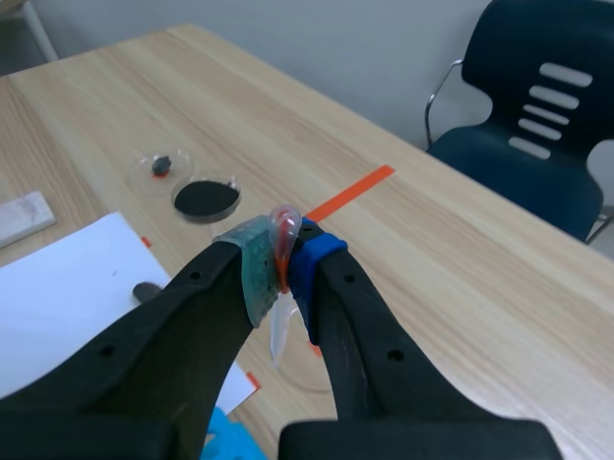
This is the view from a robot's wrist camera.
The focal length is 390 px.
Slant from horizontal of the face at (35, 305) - 1 degree
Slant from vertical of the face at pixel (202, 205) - 86 degrees
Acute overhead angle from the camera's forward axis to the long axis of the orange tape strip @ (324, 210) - 51 degrees
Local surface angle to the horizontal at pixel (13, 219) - 2 degrees
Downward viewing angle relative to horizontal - 49 degrees
